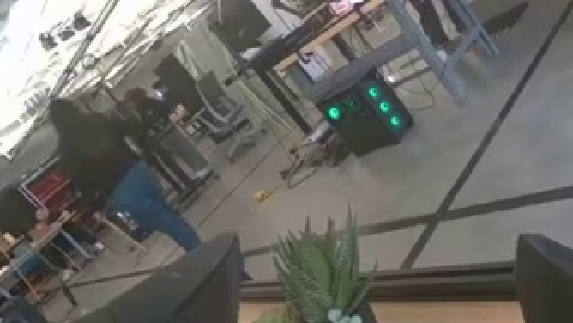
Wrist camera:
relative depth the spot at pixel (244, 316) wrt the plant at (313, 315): 0.30 m
